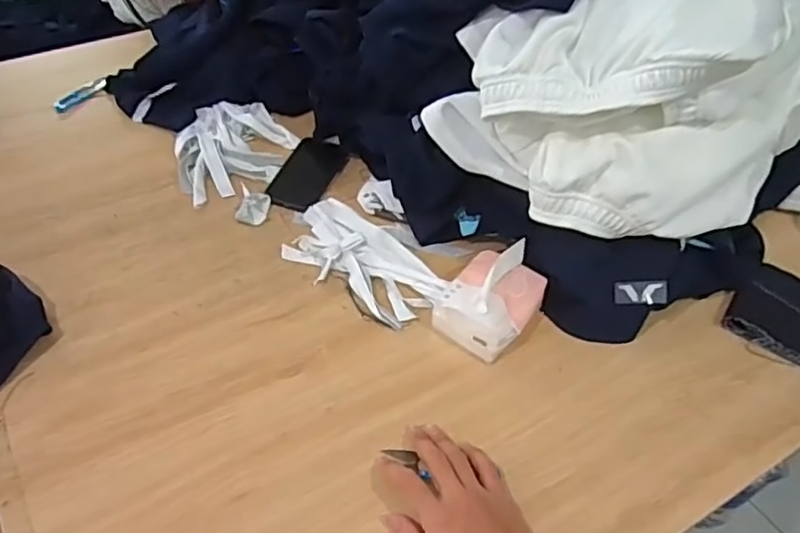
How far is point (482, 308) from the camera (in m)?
0.698
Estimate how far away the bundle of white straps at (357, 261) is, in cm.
80.2
